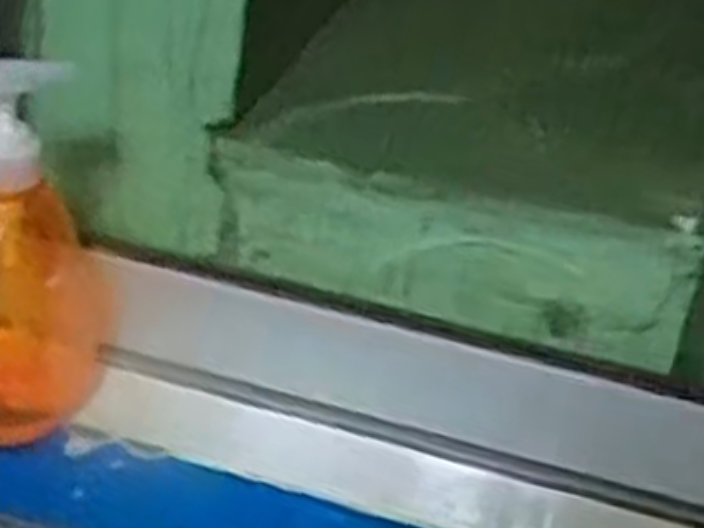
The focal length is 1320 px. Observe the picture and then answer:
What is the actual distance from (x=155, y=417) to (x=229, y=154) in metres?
0.141

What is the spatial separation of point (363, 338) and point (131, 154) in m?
0.168

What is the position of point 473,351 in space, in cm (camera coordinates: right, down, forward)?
(5.6, 4.1, 62.2)

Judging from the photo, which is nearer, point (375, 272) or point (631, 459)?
point (631, 459)

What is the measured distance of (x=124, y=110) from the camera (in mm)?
689

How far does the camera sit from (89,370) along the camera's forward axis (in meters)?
0.672

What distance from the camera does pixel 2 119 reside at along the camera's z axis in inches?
22.52

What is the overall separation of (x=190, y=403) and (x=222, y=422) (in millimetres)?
19

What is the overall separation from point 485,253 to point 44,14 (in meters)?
0.254

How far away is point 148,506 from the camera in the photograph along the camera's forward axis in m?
0.635

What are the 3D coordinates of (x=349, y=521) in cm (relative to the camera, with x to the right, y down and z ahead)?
(-0.1, 11.9, 61.1)

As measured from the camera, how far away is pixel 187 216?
2.314 feet

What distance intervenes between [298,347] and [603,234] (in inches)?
6.15

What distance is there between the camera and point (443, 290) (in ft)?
2.238

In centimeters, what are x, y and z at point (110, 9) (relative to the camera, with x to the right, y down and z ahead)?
(-12.2, -12.9, 66.2)

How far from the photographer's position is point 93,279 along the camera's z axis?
2.154 ft

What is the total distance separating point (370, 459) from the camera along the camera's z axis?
65.8 centimetres

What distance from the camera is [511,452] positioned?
63.9 centimetres

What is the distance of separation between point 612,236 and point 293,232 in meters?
0.161
